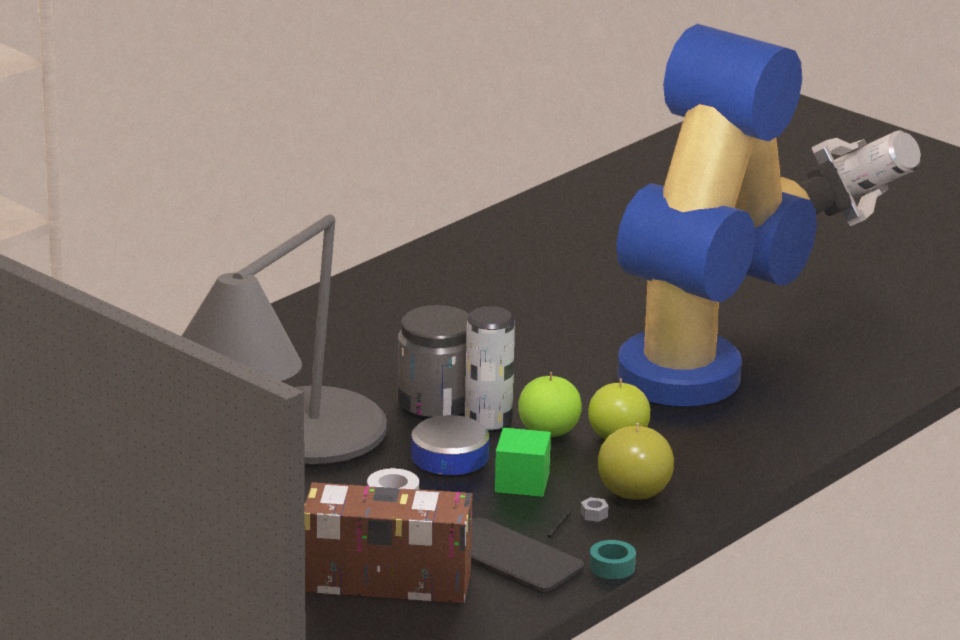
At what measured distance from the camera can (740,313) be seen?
12.496 feet

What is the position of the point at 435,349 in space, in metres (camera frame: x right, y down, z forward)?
(-0.049, 0.033, 3.511)

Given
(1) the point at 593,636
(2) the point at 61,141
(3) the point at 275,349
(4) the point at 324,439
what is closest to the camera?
(3) the point at 275,349

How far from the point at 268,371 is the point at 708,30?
712 millimetres

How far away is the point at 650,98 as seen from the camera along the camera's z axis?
689.2cm

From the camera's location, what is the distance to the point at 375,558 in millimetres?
3185

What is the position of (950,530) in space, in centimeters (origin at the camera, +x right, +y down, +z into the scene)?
(78.0, 34.9, 523.0)

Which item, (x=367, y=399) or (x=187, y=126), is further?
(x=187, y=126)

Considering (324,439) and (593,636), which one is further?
(593,636)

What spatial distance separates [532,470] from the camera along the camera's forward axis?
133.25 inches

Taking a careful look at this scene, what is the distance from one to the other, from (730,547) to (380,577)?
6.694 feet

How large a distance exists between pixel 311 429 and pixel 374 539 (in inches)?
13.24

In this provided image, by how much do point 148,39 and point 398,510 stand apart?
4110 millimetres

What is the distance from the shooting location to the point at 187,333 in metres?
3.196

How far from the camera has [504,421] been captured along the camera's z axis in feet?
11.565

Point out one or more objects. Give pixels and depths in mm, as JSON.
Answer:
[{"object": "phone", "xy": [520, 557], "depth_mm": 3267}]

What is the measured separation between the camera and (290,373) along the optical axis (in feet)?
10.472

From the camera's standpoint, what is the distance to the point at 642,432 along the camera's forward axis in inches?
132.86
